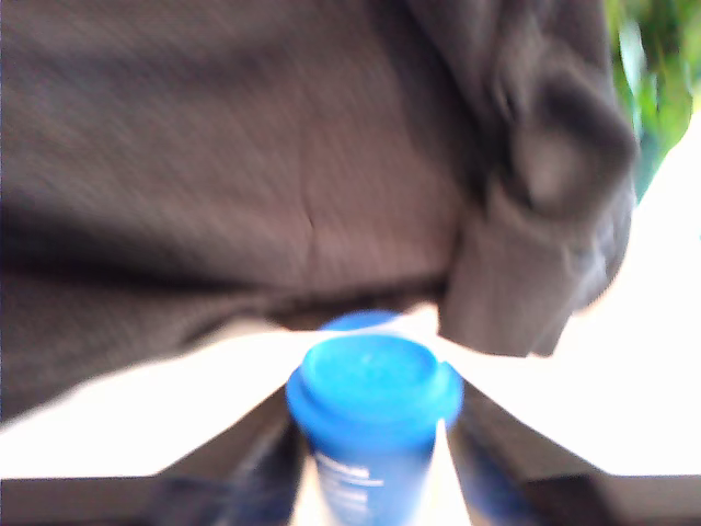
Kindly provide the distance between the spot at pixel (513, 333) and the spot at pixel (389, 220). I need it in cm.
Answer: approx 10.2cm
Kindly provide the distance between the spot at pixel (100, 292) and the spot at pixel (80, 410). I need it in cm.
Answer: approx 6.4cm
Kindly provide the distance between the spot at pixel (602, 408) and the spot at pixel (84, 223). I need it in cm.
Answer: approx 28.6cm
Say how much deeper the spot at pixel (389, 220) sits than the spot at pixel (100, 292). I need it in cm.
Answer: by 5.0cm
